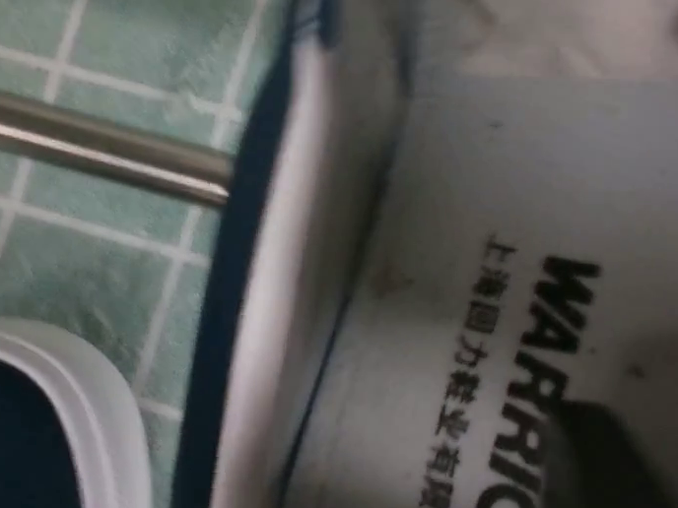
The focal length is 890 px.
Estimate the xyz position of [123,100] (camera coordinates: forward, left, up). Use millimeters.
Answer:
(246, 60, 42)

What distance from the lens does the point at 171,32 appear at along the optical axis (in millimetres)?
248

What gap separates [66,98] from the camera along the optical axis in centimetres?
24.7

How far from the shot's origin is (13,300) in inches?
9.41

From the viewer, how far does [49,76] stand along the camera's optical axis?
24.8 cm

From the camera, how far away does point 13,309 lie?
23.9 centimetres

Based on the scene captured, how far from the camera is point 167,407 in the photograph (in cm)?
23.5

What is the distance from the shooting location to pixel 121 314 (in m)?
0.238

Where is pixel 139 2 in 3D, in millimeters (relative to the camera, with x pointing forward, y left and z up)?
(250, 56, 71)

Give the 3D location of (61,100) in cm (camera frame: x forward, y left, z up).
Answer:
(24.7, 7.7, 4.3)

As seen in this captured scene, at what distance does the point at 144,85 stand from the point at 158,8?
0.022m

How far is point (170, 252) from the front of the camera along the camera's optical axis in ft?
0.788

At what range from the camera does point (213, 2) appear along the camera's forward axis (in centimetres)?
24.9
